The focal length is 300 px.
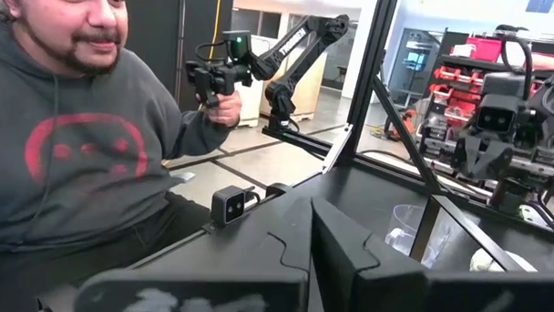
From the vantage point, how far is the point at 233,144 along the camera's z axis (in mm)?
3170

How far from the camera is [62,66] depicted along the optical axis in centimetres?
51.6

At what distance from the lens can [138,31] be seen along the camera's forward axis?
2104 mm

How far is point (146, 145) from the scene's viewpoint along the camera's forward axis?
68.3 cm

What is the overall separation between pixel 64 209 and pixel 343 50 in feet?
15.648

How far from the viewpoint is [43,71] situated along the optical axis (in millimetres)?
501

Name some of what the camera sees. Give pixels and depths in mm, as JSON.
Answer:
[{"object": "person", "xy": [69, 130], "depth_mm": 554}]

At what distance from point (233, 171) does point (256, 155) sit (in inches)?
20.53

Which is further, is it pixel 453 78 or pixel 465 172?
pixel 453 78

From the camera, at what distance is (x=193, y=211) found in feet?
2.848

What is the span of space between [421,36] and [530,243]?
4588 mm

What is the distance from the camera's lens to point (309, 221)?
8.2cm

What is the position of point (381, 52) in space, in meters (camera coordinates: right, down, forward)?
(0.239, -0.237, 0.674)

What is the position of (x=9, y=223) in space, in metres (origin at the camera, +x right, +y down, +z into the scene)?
(-0.510, 0.128, 0.560)

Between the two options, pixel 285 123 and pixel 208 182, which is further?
pixel 208 182

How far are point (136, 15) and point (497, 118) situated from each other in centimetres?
228.4

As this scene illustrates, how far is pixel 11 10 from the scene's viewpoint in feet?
1.465

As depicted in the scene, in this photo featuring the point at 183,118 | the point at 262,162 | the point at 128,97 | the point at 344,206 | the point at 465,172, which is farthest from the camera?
the point at 262,162
